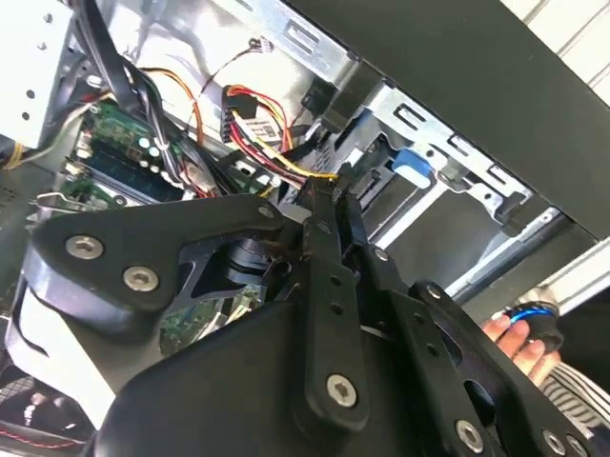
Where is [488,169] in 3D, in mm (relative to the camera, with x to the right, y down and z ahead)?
(72, -22, 147)

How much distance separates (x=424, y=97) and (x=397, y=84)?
1.0 centimetres

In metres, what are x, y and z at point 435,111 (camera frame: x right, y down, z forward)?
(0.045, -0.040, 0.130)

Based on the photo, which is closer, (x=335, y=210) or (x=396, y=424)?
(x=396, y=424)

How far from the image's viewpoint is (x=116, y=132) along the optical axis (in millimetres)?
301

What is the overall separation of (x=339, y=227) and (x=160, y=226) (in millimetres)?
77

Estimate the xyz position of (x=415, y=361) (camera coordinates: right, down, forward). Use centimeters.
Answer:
(2.3, 2.8, 7.8)

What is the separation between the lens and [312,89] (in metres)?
0.258

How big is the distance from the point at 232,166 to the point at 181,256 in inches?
8.29

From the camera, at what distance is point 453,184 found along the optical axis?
16.8cm

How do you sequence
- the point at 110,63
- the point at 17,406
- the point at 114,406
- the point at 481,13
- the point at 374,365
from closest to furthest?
the point at 114,406
the point at 374,365
the point at 481,13
the point at 110,63
the point at 17,406

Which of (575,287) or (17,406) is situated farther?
(575,287)

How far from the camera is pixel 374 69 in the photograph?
0.123m

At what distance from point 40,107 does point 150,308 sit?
0.401ft

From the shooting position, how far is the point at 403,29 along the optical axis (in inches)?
4.53

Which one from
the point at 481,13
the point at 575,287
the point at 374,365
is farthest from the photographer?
the point at 575,287

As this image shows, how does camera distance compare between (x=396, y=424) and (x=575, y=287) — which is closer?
(x=396, y=424)

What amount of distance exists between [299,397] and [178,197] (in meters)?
0.279

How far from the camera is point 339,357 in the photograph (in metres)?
0.069

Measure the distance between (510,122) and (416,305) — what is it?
7.9 centimetres

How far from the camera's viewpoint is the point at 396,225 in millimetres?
181

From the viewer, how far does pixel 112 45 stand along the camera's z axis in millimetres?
164

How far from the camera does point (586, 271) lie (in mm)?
405
